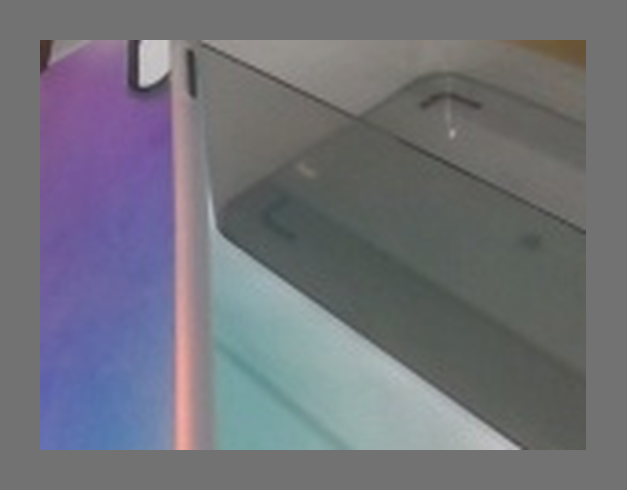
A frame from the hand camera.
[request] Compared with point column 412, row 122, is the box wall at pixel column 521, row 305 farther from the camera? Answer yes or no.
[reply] no
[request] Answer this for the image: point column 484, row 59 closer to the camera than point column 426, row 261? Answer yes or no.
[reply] no
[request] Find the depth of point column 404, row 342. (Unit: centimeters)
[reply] 28.4cm
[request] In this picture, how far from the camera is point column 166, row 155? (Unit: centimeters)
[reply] 17.1cm
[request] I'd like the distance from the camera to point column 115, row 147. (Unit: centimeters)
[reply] 18.3cm
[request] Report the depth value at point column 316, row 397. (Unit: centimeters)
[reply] 28.5cm
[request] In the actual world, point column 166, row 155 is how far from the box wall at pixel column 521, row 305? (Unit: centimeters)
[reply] 11.2cm
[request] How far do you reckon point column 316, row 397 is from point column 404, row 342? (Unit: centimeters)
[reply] 3.6cm
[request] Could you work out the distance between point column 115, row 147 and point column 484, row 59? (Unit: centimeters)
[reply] 28.8cm
